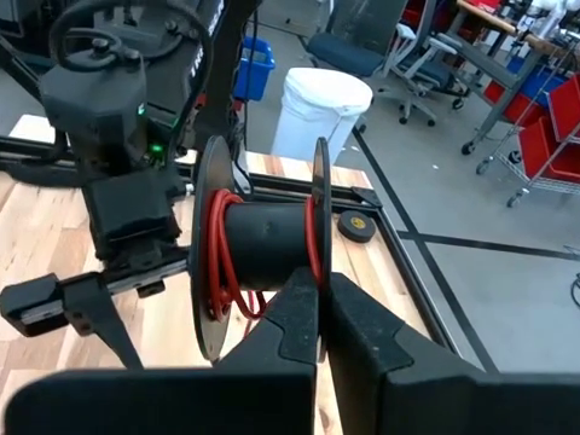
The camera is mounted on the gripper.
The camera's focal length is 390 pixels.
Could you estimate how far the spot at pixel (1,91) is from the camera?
79.9 inches
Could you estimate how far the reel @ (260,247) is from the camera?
4.9 inches
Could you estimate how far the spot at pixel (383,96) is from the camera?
147.1 inches
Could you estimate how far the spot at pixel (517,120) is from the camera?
121.4 inches
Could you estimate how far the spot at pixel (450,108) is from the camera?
169.2 inches
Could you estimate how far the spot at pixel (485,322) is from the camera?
74.0 inches
